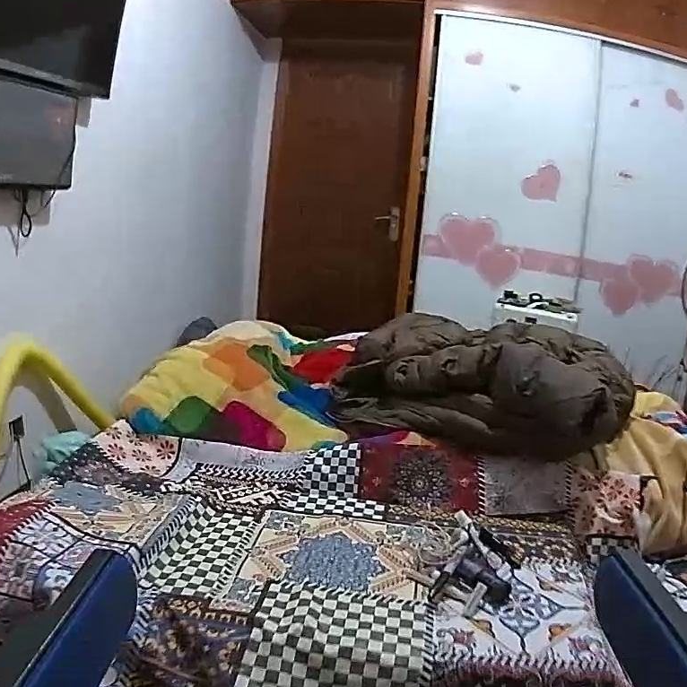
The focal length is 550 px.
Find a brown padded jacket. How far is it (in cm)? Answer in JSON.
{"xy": [516, 389], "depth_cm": 86.4}
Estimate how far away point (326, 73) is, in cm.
285.0
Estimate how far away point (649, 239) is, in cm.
235.0
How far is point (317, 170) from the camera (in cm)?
303.1
